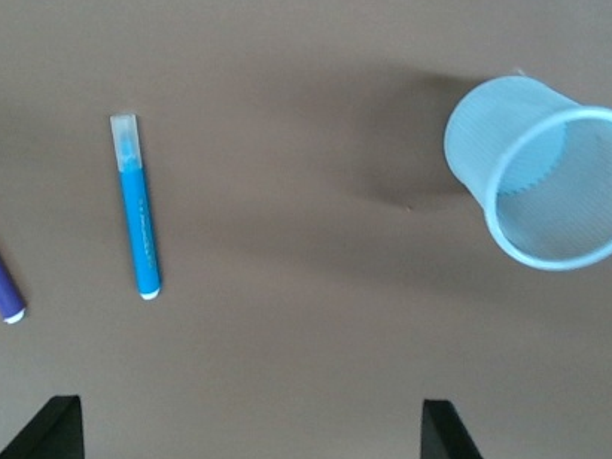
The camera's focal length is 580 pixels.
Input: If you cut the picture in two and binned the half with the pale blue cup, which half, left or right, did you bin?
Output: right
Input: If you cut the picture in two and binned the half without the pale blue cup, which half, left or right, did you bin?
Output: left
